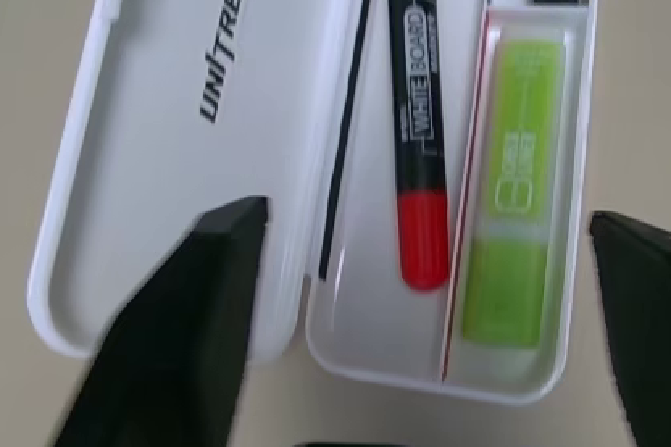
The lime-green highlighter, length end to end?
About 0.11 metres, I think.
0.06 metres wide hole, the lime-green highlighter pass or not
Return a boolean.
True
